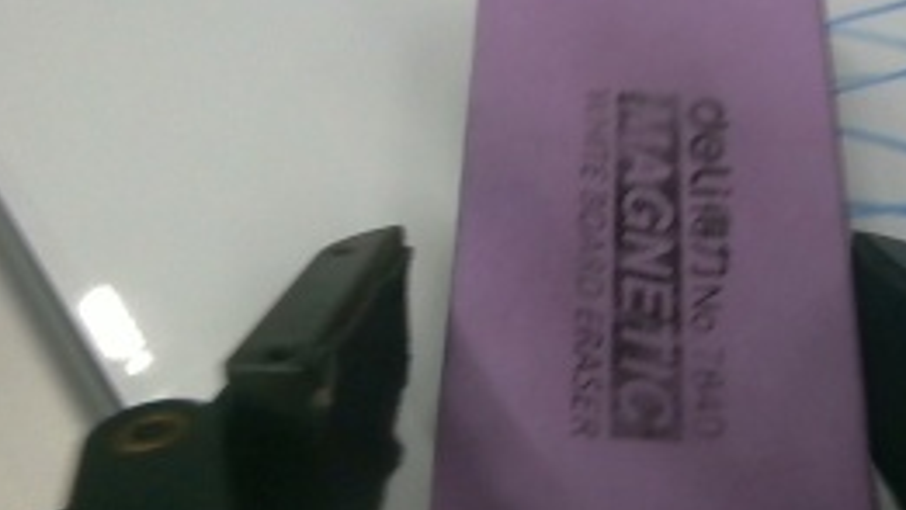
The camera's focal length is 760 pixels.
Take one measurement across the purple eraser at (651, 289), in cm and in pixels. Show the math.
Real span ~ 4.4 cm
Opposite edges: (453, 289), (848, 289)
Span in the image = 848 - 453 = 395 px
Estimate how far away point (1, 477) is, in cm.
12.0
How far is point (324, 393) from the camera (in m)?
0.067
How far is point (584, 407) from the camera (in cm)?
8.0
